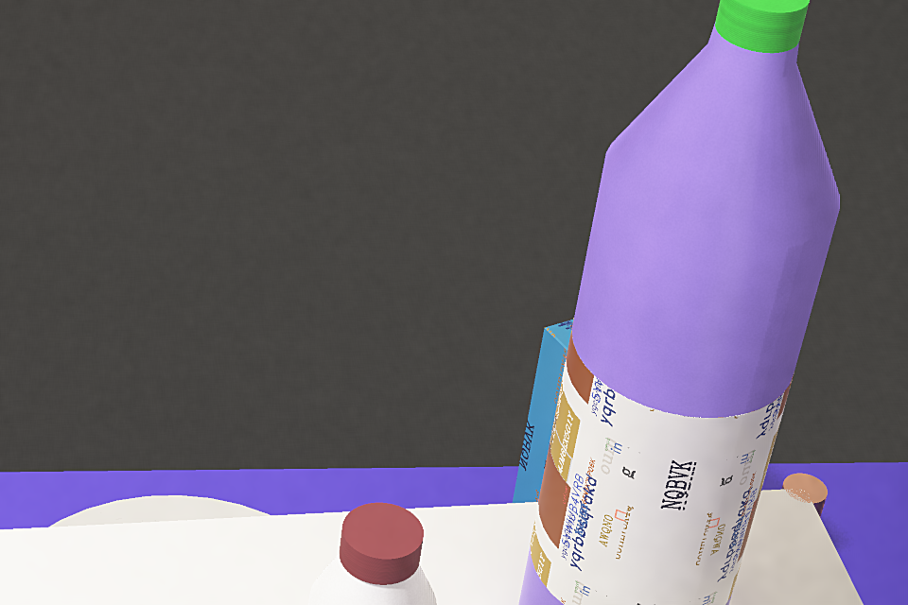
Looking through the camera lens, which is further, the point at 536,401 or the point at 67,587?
the point at 536,401

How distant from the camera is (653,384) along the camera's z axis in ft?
2.50

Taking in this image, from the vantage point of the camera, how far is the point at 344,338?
238.7 centimetres

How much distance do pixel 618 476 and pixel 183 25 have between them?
2228mm

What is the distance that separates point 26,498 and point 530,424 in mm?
304

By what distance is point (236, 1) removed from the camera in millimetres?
3001

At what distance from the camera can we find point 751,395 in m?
0.77

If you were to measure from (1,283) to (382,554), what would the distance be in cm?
173.5

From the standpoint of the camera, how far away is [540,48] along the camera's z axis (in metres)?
3.00

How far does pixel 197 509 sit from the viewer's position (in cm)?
119.5

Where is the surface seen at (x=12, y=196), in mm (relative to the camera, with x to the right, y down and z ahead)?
(-546, -132, 2538)

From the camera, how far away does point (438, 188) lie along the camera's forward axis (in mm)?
2666

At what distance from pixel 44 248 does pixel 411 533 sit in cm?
178.2

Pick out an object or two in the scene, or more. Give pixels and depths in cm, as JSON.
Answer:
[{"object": "bottle", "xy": [687, 326], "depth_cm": 74.3}]

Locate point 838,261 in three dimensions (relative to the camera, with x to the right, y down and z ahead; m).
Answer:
(0.495, -0.053, 2.641)

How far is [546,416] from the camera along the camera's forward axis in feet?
3.69

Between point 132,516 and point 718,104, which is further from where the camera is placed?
point 132,516

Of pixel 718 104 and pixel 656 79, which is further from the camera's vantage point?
pixel 656 79
